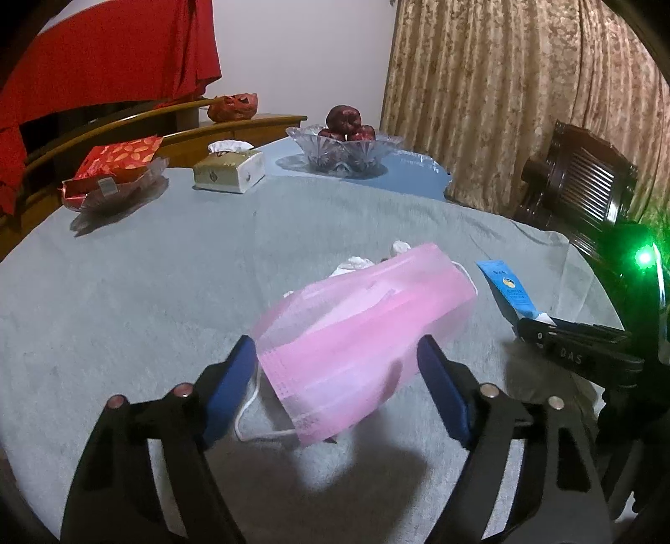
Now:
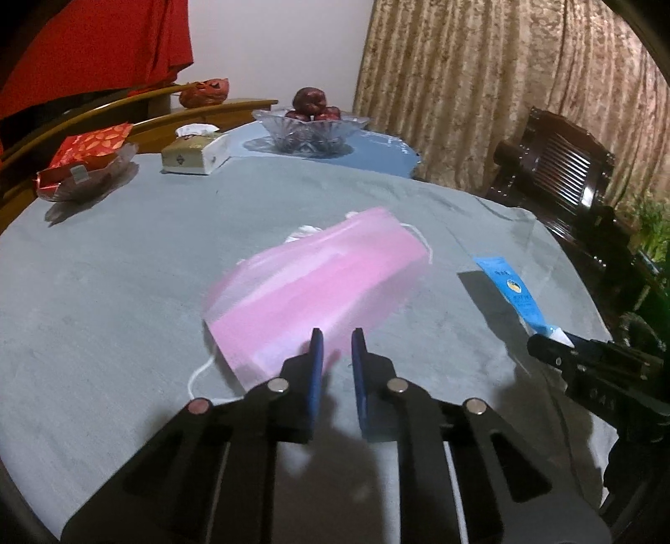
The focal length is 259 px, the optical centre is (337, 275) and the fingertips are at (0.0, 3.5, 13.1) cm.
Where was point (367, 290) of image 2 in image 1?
[422, 327]
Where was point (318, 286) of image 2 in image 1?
[375, 322]
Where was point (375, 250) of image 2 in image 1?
[429, 289]
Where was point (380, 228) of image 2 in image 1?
[433, 266]
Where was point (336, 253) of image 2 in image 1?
[391, 289]
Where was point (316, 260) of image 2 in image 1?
[372, 295]
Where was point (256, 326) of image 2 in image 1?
[312, 361]
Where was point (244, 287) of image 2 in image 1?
[297, 320]
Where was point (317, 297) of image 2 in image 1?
[375, 333]
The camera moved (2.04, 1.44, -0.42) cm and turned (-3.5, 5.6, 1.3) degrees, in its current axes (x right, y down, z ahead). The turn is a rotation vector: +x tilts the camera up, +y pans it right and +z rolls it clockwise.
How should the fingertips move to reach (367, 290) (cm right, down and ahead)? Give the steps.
Match in image 1: (422, 327)
Lens distortion: too large to triangulate
Estimated depth ≈ 16.7 cm
Right of the camera = (x − centre x) × depth / focal length = (367 − 337) × 16.7 / 259 = 1.9 cm
Down from the camera = (y − centre y) × depth / focal length = (290 − 275) × 16.7 / 259 = 1.0 cm
From the fingertips = (right, down, depth) − fingertips = (1.9, 1.0, 16.7) − (0.0, 3.5, 13.1) = (1.9, -2.5, 3.6) cm
Would the fingertips close on that exact spot? no
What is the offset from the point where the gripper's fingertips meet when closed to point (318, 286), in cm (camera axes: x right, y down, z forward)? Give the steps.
Match in image 1: (375, 322)
Lens distortion: small
With the camera's turn undone = (375, 322) rotated by (3.5, -5.6, -1.3) degrees = (350, 305)
Shift in x = 350 − 318 = 32 px
Pixels from centre = 350 − 337 = 13 px
Depth = (focal length × move right − pixels from centre × move ahead) / shift = (259 × 2.04 − 13 × (-0.42)) / 32 = (528.36 − (-5.46)) / 32 = 533.82 / 32 = 16.7 cm
Right of the camera = (x − centre x) × depth / focal length = (318 − 337) × 16.7 / 259 = -1.2 cm
Down from the camera = (y − centre y) × depth / focal length = (286 − 275) × 16.7 / 259 = 0.7 cm
From the fingertips = (right, down, depth) − fingertips = (-1.2, 0.7, 16.7) − (0.0, 3.5, 13.1) = (-1.2, -2.8, 3.6) cm
Would the fingertips close on that exact spot? no
